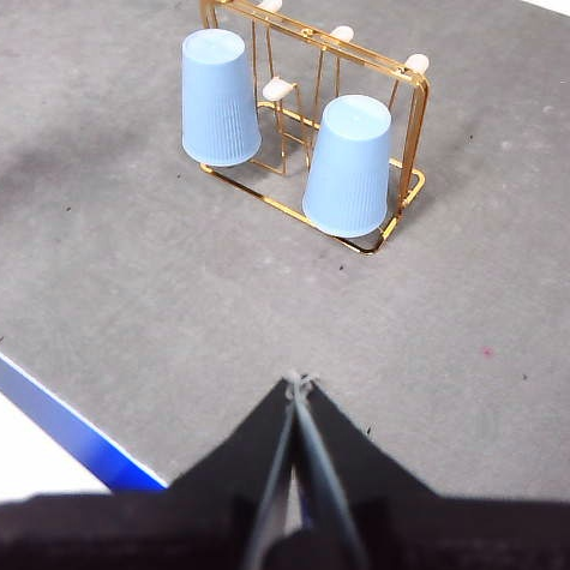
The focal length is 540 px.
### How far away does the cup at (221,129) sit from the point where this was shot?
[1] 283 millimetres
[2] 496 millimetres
[2] 496 millimetres

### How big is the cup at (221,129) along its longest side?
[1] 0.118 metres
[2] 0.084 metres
[1] 0.118 metres

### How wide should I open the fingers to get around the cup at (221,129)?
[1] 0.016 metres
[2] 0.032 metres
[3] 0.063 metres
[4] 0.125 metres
[3] 0.063 metres

